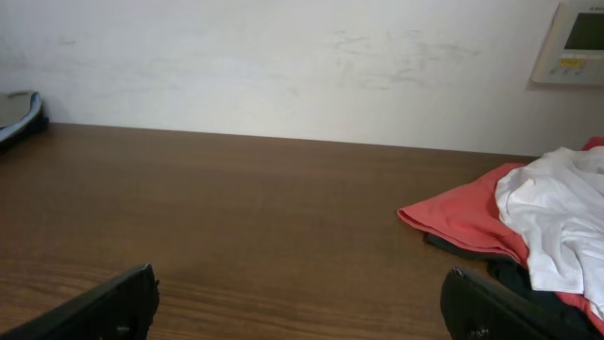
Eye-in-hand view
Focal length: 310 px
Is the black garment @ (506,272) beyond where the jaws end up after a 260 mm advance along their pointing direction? No.
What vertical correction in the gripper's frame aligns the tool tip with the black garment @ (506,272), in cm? Down 16.1 cm.
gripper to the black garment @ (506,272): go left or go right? Right.
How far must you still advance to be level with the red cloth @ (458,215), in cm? About 26.8 cm.
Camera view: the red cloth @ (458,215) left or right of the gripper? Right.
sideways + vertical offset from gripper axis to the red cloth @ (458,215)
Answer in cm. Right 20.7 cm, down 15.1 cm.
